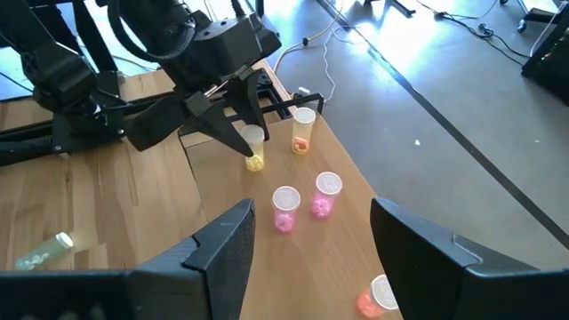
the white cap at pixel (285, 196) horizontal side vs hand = Left
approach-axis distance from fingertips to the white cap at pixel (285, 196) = 0.149 m
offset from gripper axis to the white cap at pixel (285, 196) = Left 0.015 m and down 0.073 m
